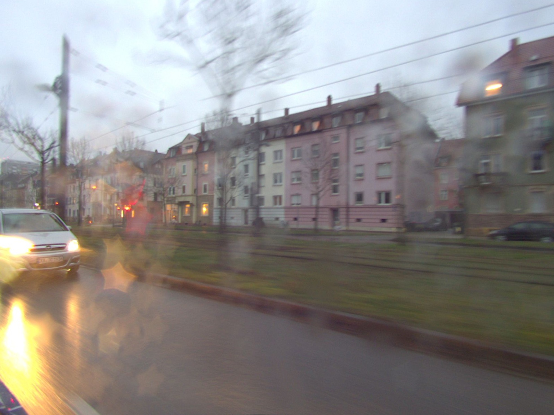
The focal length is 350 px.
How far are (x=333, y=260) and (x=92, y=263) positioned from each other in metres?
7.05

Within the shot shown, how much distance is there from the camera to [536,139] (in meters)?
29.4

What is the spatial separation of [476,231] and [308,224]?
18588 mm

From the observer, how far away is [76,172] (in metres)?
40.1

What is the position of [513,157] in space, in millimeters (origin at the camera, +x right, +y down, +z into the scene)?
(20702, -4296, 31290)

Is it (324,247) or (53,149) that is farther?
(53,149)

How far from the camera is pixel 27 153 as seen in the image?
15845 millimetres

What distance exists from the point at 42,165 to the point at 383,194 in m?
32.2

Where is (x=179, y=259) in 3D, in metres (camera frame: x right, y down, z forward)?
(-2.82, 1.48, 9.91)

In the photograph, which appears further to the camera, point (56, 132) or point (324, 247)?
point (56, 132)

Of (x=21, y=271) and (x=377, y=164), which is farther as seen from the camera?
(x=377, y=164)

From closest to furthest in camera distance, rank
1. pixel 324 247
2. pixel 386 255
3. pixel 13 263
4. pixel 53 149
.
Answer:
pixel 13 263 → pixel 386 255 → pixel 324 247 → pixel 53 149

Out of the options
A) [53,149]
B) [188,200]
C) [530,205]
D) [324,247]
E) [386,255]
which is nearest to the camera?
[386,255]

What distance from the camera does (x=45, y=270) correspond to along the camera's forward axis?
319 inches

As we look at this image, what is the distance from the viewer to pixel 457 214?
51.5m

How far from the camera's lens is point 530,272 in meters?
8.40

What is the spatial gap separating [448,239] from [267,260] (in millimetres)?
20758

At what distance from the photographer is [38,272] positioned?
26.1 ft

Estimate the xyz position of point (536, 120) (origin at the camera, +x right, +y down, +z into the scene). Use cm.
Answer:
(2214, -721, 3054)

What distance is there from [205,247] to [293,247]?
151 inches

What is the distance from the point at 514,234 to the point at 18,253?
2745 cm

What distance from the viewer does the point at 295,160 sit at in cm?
4602

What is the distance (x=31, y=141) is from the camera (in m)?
15.3
